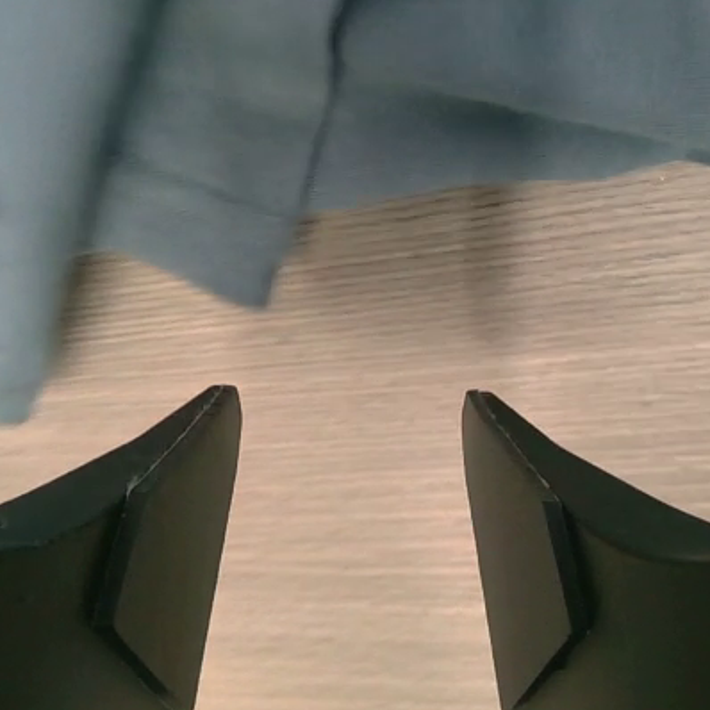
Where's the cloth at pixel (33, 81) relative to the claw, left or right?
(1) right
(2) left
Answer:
(2)
